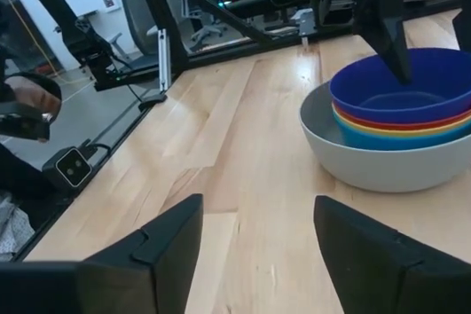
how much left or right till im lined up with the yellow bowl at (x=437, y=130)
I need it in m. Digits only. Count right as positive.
+0.135
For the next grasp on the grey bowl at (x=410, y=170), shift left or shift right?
right
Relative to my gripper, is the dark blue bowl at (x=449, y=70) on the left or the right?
right
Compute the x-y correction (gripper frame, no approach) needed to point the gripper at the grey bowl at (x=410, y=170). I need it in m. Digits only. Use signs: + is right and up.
[+0.124, -0.033]
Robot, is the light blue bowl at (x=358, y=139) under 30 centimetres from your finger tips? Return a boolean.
True
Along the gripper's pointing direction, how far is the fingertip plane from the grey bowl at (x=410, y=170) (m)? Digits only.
0.109
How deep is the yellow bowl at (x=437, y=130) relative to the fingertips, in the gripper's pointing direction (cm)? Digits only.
10.5
